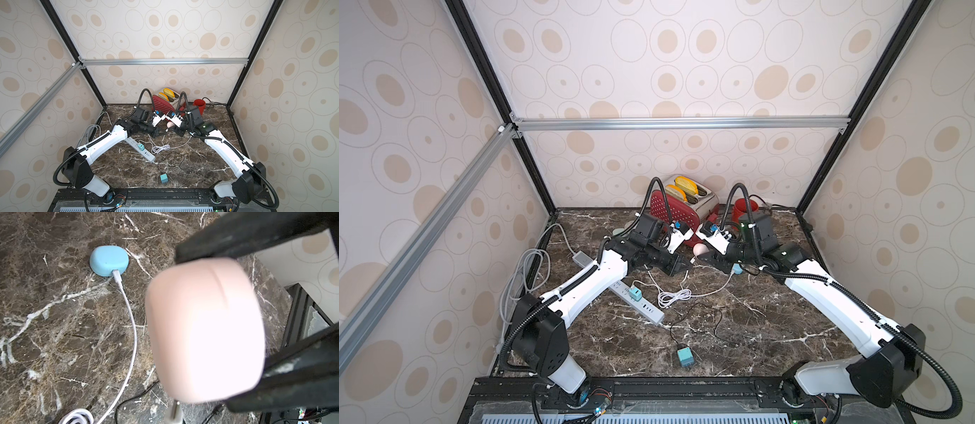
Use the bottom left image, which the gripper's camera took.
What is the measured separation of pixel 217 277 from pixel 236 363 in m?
0.021

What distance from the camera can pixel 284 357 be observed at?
0.282 feet

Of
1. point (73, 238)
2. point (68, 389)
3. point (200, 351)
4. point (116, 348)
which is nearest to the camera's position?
point (200, 351)

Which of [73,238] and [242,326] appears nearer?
[242,326]

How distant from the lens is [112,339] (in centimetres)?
32.4

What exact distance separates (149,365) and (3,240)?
257mm

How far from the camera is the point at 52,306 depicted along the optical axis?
0.298 meters

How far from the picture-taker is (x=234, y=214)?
62 millimetres

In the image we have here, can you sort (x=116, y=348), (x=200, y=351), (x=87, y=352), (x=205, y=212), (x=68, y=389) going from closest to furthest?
(x=200, y=351), (x=68, y=389), (x=87, y=352), (x=116, y=348), (x=205, y=212)

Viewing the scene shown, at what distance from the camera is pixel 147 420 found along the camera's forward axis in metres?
0.308

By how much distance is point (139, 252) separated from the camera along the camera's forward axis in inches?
15.94

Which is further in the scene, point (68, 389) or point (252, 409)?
point (68, 389)

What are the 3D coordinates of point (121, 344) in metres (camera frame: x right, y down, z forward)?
(-0.073, 0.038, 0.328)

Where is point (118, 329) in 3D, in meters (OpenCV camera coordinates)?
(-0.078, 0.017, 0.334)

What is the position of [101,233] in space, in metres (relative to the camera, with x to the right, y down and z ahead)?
(-0.116, -0.133, 0.379)

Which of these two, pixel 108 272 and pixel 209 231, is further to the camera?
pixel 108 272

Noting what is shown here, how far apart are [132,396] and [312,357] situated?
0.867 ft

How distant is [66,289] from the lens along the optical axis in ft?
1.037

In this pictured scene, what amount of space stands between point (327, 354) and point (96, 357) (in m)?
0.274

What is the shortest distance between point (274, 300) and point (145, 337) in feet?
1.235

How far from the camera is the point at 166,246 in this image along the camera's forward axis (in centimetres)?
44.2

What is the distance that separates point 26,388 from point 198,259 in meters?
0.272

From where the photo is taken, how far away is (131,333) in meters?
0.342
